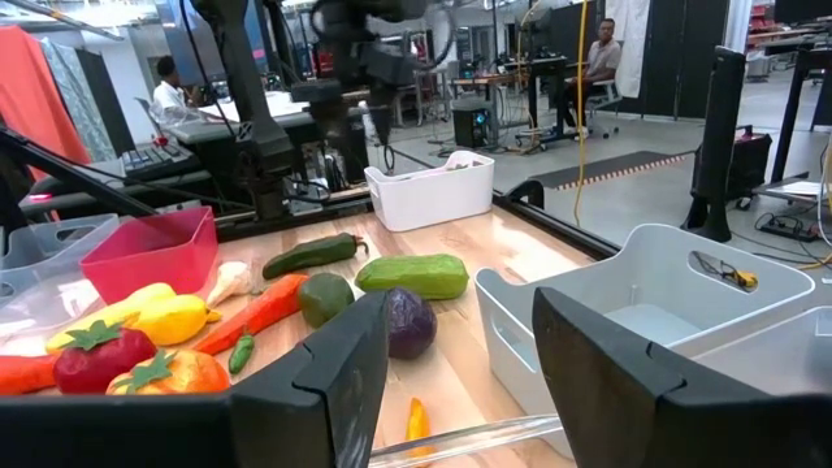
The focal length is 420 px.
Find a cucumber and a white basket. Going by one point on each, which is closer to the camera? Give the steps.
Cucumber: pixel (333, 248), depth ≈ 56.6 cm
White basket: pixel (437, 195), depth ≈ 65.6 cm
Depths: 56.6 < 65.6
Closer: cucumber
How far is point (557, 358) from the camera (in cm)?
9.0
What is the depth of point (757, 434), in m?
0.04
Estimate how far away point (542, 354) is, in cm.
9.7
